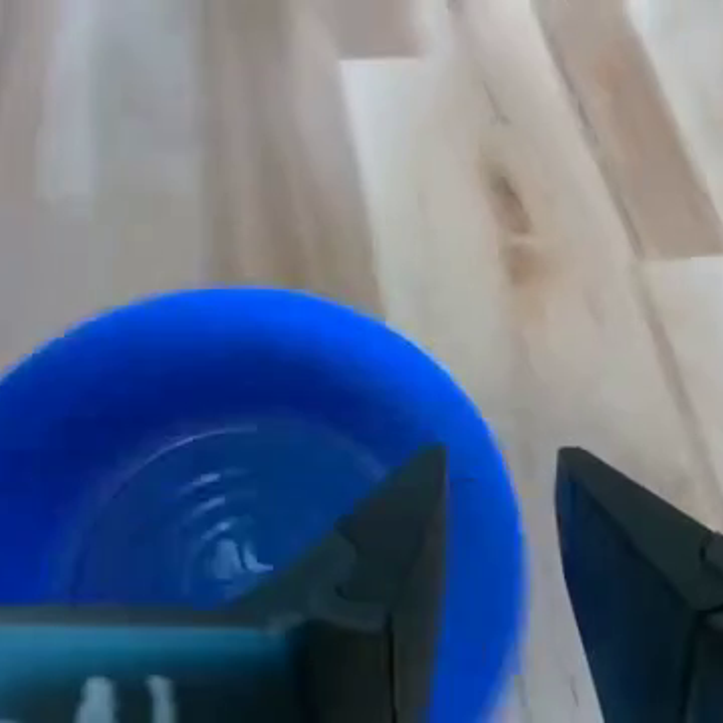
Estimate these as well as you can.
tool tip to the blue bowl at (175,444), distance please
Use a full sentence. From the fingertips, the distance to the blue bowl comes to 7.7 centimetres.
